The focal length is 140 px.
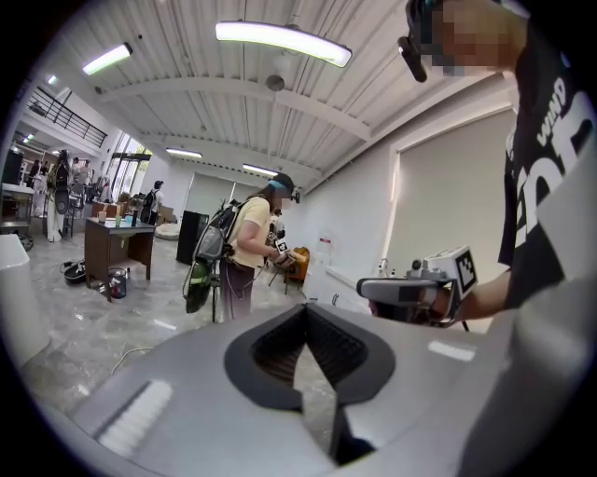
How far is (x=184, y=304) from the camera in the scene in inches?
47.13

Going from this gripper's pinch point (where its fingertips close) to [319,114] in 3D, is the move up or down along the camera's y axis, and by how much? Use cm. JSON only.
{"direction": "up", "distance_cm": 162.4}

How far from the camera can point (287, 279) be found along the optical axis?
258.7 cm

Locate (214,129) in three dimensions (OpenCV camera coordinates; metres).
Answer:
(-1.797, -2.216, 2.196)

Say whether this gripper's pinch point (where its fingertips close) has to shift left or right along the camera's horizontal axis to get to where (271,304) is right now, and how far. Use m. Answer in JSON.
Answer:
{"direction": "left", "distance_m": 0.416}

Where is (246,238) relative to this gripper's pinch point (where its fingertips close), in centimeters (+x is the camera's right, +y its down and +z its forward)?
(-30.6, -4.1, 62.9)

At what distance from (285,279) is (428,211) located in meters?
2.57

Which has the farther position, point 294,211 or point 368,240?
point 294,211

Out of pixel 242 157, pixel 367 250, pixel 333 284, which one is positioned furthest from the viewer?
pixel 242 157

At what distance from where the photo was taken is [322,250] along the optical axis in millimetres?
2419

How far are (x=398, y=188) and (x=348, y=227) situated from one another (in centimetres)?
95.0

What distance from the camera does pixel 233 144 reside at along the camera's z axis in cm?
277.9

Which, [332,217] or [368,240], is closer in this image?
[368,240]

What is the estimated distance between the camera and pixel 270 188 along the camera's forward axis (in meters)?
0.93

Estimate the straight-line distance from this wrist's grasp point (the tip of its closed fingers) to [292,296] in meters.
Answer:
2.31

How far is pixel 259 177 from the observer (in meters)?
4.05

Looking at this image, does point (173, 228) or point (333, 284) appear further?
point (173, 228)

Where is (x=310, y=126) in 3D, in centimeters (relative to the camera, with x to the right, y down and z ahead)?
(14.7, -179.2, 191.4)

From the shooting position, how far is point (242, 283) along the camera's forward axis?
2.635ft

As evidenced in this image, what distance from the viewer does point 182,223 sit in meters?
2.16

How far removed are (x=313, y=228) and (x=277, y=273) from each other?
144.1 centimetres

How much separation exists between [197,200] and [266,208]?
14.006 feet

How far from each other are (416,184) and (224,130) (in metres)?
3.42

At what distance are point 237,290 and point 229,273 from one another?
0.12 m

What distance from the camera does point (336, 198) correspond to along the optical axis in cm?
279.5

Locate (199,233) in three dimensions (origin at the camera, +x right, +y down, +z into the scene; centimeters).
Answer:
(-191.9, -6.3, 230.0)

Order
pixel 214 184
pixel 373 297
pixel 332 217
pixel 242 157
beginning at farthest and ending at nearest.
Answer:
pixel 214 184, pixel 242 157, pixel 332 217, pixel 373 297
